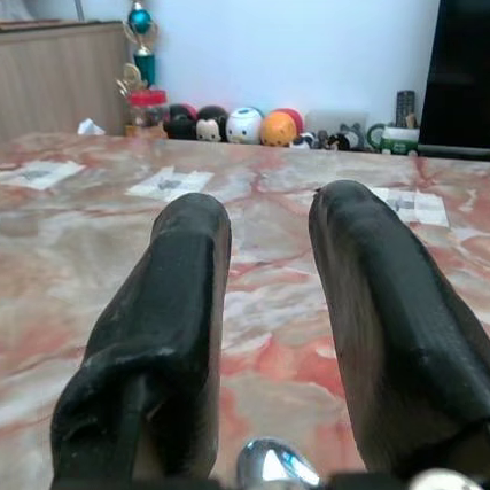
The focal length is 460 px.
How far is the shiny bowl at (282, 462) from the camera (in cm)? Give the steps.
True size: about 3.9 cm
Endpoints: (236, 463), (309, 462)
Size in pixels = sqrt((309 - 236)^2 + (463 - 462)^2) = 73 px
Depth = focal length * true size / size in pixels = 460 * 3.9 / 73 = 24.6 cm
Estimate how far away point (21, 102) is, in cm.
103.8
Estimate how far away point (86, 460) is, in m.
0.065
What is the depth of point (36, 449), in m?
0.265
